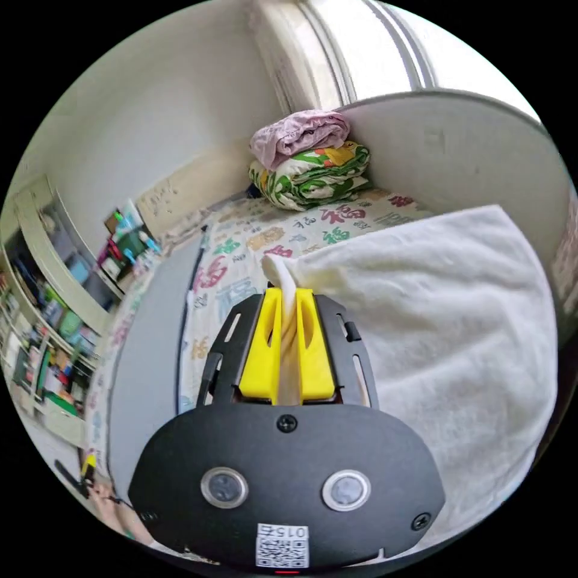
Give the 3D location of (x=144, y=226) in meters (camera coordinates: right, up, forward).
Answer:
(-2.271, 1.081, 2.041)

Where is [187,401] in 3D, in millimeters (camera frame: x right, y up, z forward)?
(-267, -291, 361)

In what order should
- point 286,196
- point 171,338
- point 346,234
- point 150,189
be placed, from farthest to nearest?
point 150,189, point 286,196, point 346,234, point 171,338

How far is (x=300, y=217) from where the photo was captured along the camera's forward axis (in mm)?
1047

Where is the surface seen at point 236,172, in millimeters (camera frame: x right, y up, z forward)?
(-709, 1740, 2016)

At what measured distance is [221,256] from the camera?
37.04 inches

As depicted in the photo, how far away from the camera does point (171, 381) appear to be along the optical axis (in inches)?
16.21

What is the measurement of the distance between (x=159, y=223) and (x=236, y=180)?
1.379 meters

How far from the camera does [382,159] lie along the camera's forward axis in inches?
33.27

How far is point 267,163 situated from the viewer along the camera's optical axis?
1.012 meters

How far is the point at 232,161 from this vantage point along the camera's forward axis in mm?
1913

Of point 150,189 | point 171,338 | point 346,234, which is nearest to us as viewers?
point 171,338

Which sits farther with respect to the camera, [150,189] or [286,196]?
[150,189]

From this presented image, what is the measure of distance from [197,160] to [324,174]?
205.2cm

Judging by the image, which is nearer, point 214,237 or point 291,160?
point 291,160

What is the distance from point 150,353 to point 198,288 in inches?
14.68

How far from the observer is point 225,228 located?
53.18 inches

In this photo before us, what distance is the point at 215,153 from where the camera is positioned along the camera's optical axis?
5.890 ft

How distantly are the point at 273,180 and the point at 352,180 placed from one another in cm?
57.5

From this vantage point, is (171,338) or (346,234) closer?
(171,338)

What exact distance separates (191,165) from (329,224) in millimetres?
2352

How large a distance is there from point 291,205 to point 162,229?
2322mm

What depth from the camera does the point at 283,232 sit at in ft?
3.056
